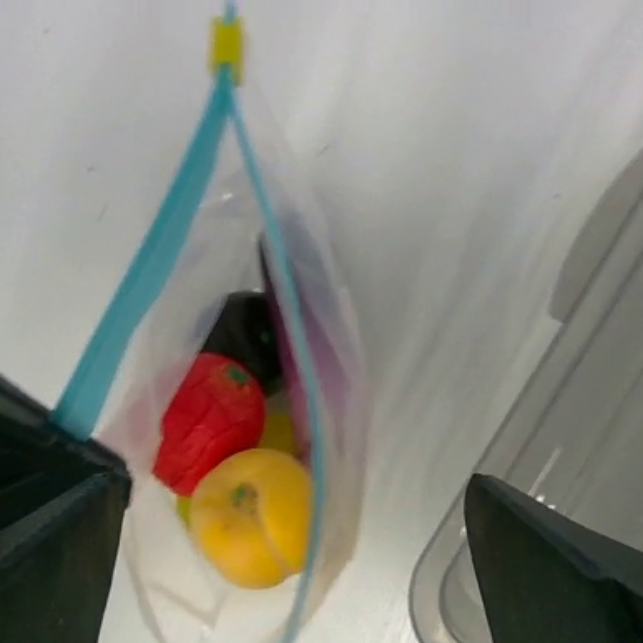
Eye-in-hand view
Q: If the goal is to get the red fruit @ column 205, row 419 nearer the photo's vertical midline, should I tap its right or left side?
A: left
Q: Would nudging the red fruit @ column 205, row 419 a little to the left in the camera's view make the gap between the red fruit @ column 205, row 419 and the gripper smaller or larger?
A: larger
